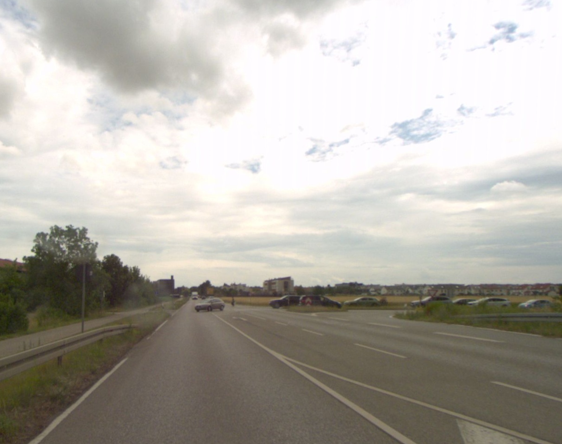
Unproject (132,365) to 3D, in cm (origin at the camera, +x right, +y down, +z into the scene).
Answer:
(-369, 349, 960)

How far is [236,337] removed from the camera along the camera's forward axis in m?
16.5

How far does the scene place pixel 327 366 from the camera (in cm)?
965

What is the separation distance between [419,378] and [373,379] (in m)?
0.82

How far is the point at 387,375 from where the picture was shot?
8566 millimetres

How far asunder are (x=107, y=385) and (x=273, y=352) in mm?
5688

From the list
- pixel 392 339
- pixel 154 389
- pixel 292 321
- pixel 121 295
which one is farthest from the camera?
pixel 121 295

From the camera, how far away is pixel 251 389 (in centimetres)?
721

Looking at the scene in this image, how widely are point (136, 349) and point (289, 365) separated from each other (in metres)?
5.70

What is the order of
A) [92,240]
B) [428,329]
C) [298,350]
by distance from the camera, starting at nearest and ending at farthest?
[298,350]
[428,329]
[92,240]

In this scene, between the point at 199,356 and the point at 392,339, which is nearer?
the point at 199,356

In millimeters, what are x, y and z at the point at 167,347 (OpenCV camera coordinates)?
(-3868, 4169, 13514)

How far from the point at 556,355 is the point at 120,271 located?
56.0m

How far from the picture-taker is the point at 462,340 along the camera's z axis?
1462 cm

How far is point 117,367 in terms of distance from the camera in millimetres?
9188

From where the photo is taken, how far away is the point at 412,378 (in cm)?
836

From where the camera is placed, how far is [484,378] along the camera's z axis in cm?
839

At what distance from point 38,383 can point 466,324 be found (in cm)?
1891

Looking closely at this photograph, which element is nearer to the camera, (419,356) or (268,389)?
(268,389)

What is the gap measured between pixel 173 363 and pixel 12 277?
51546 mm

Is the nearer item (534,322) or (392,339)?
(392,339)

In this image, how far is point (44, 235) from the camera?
35.1m

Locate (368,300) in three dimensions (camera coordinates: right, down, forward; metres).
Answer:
(10.44, 9.95, 55.91)
